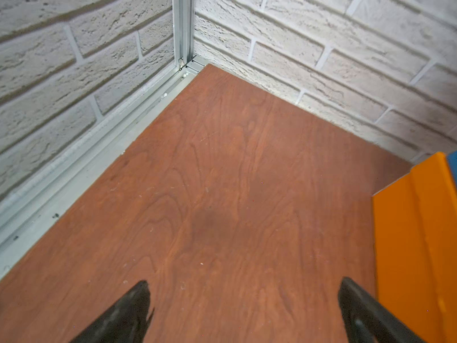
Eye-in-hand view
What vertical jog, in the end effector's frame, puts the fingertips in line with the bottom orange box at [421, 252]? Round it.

Move 9 centimetres down.

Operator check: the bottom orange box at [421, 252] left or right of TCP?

Should be right.

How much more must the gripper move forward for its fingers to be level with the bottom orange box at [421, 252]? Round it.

About 10 centimetres, forward only.

